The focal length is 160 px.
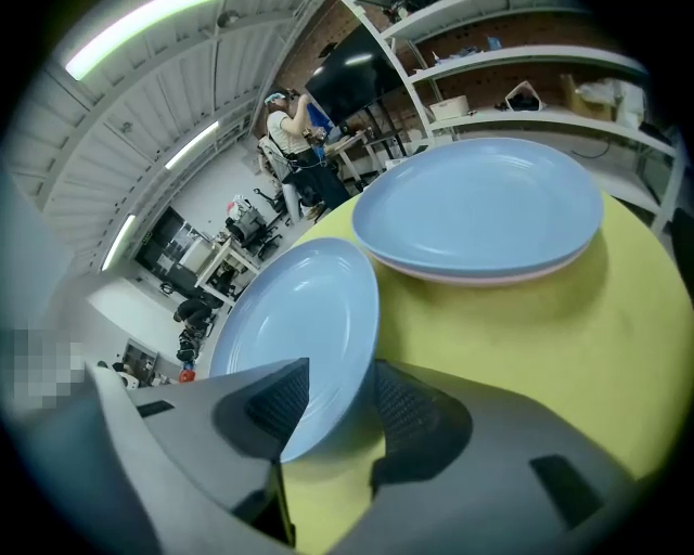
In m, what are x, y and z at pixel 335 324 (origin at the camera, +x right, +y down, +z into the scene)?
(-0.006, 0.037, 0.133)

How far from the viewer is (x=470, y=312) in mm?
96

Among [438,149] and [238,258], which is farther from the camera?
[238,258]

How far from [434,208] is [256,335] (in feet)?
0.798

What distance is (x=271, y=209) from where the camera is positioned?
4.468 m

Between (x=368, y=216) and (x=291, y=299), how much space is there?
0.434 ft

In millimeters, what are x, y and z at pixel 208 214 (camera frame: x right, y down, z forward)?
(-3694, -1832, 3576)

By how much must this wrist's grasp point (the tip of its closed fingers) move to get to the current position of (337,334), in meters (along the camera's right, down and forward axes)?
(0.003, -0.009, 0.022)

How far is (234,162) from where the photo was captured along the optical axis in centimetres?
347.9

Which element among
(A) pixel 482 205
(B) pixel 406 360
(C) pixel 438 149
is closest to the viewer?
(B) pixel 406 360

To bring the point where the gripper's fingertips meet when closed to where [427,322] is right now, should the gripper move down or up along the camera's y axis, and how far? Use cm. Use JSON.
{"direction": "up", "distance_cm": 2.2}

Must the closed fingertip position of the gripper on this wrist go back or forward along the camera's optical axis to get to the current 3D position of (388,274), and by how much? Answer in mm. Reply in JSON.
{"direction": "forward", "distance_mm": 51}

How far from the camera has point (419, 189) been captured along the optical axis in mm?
172

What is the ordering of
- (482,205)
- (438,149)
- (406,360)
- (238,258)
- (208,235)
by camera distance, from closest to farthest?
(406,360) < (482,205) < (438,149) < (238,258) < (208,235)

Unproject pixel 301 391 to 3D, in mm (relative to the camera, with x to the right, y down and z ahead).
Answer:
(-25, 67, 86)

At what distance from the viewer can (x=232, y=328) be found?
0.184 m

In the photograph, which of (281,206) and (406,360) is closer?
(406,360)

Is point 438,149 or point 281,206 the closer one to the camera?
point 438,149

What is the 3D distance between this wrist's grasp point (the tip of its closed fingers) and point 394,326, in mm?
53

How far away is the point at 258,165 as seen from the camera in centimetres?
386.4

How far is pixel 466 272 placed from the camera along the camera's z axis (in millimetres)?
76

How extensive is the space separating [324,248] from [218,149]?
524.0cm

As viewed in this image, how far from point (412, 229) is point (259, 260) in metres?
3.388

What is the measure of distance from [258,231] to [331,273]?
3068mm

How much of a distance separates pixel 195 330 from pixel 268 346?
393.3 cm

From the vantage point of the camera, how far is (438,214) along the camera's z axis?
5.83 inches

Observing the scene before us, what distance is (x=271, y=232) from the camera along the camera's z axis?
3.960 meters
